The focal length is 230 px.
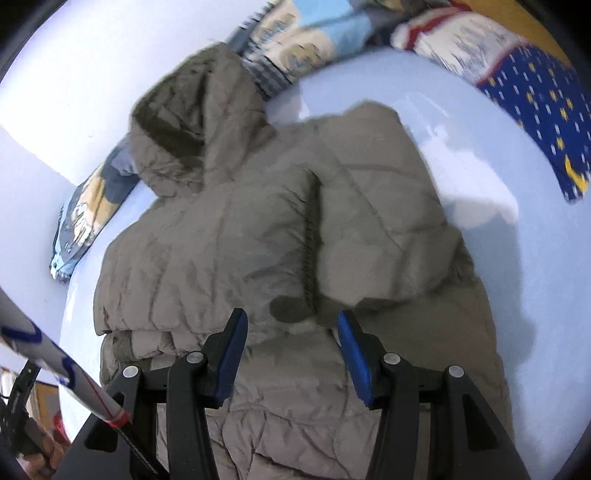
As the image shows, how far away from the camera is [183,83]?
297mm

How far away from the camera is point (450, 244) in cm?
12.7

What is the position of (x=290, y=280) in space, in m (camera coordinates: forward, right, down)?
(0.148, -0.002, 0.016)

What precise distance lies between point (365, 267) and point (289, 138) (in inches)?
7.97

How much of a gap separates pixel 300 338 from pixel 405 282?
0.081 m

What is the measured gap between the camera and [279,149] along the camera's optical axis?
0.844 ft

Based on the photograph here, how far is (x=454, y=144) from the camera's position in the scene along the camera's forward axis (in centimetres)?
19.0

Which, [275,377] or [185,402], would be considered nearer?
[185,402]

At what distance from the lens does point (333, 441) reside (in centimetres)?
11.0

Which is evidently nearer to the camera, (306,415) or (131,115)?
(306,415)

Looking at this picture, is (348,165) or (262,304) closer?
(262,304)

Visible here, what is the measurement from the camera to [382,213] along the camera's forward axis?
14.7 centimetres

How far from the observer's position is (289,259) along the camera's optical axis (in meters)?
0.151

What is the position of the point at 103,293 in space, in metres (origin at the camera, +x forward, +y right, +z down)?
(0.229, -0.258, 0.053)

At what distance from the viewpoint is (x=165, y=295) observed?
177 millimetres

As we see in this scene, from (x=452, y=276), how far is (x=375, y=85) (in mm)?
346

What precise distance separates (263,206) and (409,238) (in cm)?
10.3

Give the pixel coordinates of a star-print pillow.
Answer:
[536, 100]
